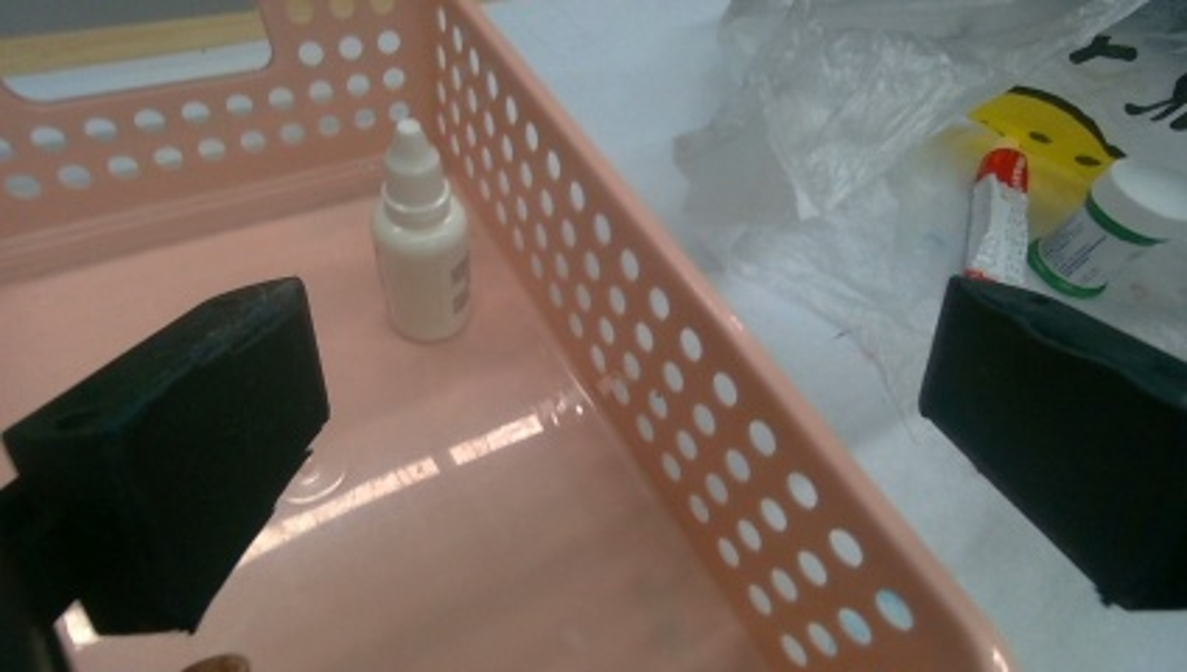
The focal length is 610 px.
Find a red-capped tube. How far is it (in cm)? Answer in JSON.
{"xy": [998, 211], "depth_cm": 30.2}
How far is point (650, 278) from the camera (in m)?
0.17
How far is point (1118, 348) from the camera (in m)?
0.06
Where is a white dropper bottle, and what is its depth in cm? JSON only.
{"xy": [424, 236], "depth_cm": 18.8}
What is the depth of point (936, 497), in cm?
22.5
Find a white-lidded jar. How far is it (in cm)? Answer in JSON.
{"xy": [1107, 228], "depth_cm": 26.9}
